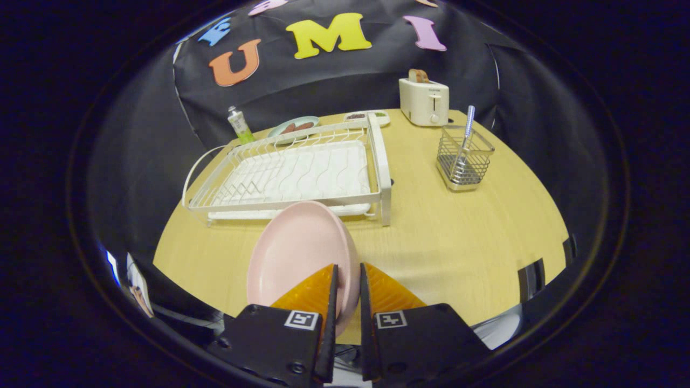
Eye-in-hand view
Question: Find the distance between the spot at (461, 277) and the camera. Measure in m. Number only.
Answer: 0.171

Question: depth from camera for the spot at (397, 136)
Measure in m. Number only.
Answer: 0.483

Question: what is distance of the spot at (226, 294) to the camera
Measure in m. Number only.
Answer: 0.195

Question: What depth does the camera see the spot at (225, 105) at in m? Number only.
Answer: 0.597

